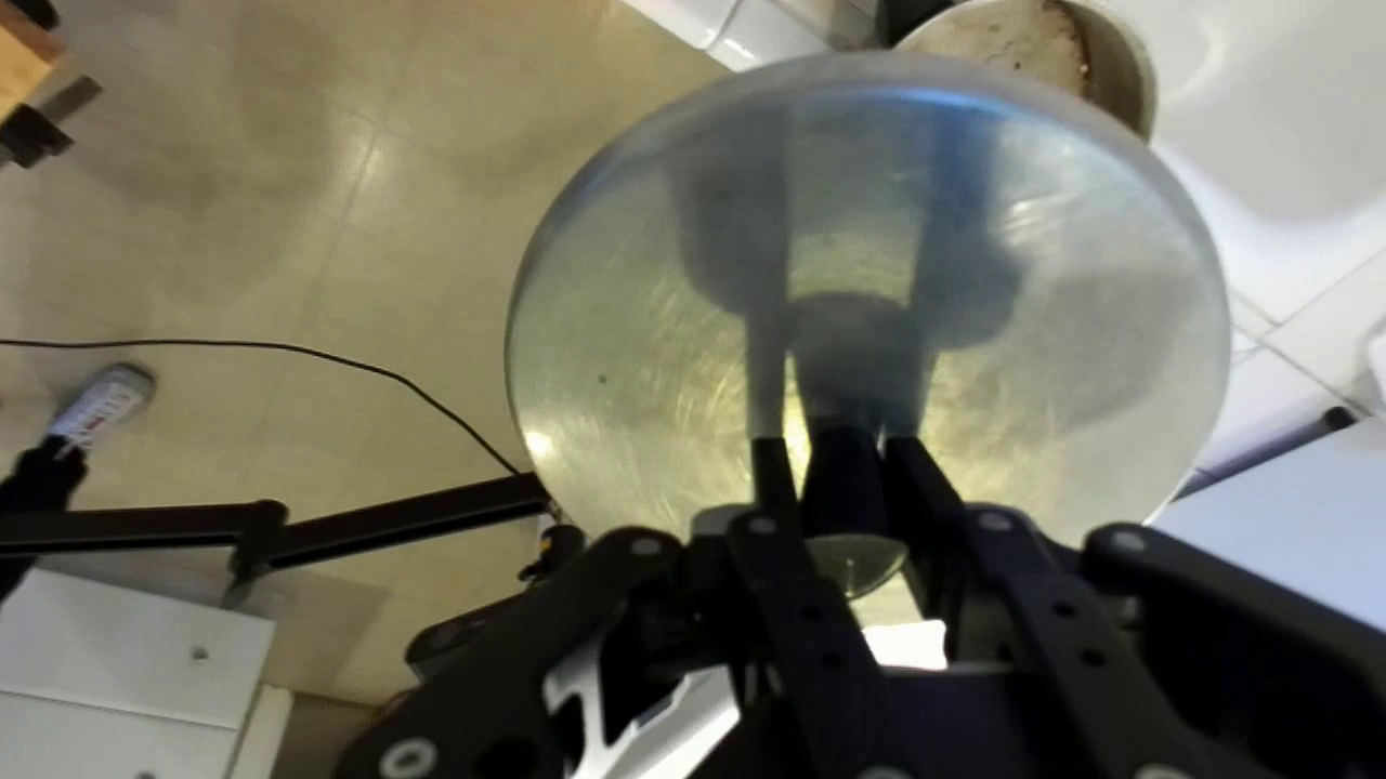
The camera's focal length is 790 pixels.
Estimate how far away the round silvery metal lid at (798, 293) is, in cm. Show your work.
Real size ≈ 13.1 cm
Edges: (515, 289), (1225, 301)
Size in the image = √((1225 - 515)² + (301 - 289)²) = 710 px
Depth = focal length · real size / size in the image = 790 · 13.1 / 710 = 14.6 cm
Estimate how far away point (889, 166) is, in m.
0.133
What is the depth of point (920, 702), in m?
0.091
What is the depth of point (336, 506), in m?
1.927
